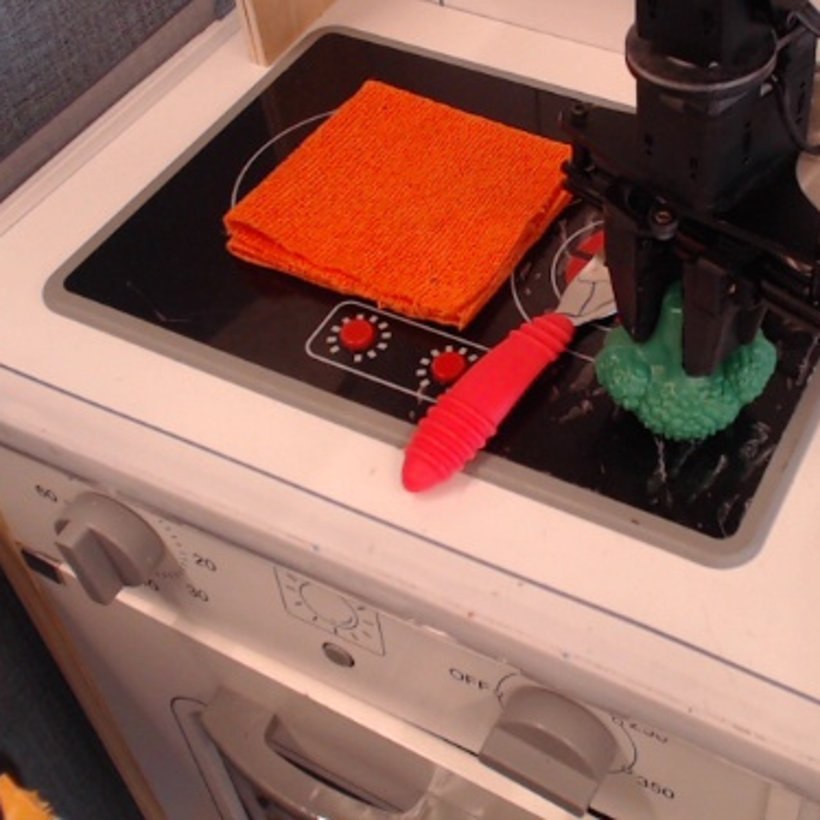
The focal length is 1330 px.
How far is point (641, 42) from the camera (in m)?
0.35
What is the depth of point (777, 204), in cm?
36.8
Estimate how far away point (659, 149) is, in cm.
36.7
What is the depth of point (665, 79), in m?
0.34
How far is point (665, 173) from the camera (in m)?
0.37
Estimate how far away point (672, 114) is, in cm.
35.5
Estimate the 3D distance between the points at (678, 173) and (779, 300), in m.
0.05
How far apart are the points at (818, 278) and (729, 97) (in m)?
0.06
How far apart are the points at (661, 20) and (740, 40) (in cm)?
2.1
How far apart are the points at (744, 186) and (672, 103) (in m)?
0.04
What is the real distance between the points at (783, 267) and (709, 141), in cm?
4.8
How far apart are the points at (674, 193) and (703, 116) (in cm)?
3.3
